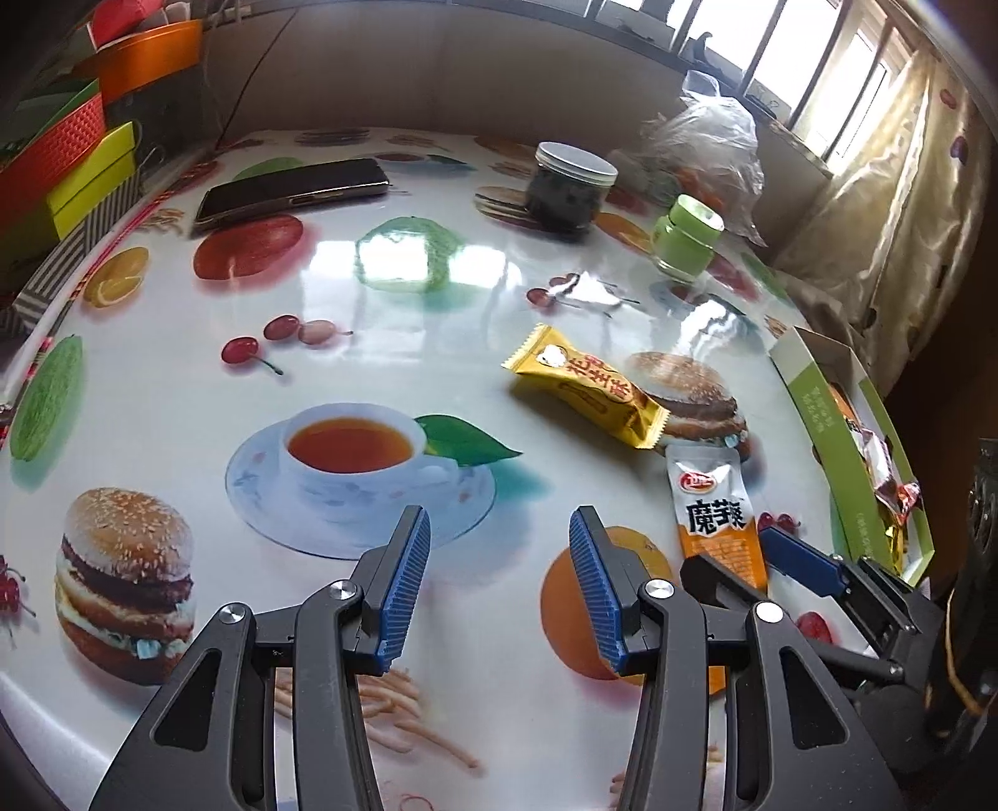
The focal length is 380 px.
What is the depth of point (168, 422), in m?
0.13
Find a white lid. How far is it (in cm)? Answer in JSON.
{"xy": [573, 161], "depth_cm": 24.8}
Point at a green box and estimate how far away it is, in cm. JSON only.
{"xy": [809, 362], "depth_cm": 22.7}
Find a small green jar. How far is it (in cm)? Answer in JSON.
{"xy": [684, 237], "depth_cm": 26.6}
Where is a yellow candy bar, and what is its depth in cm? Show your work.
Position in the image: (573, 375)
Endpoints: (523, 344), (662, 431)
Apparent size = √((662 - 523)² + (431 - 344)²) = 164 px
Actual size ≈ 8.1 cm
Distance from the camera = focal length · actual size / apparent size = 380 · 8.1 / 164 = 18.8 cm
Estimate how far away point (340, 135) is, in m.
0.34
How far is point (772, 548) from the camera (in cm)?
15.3
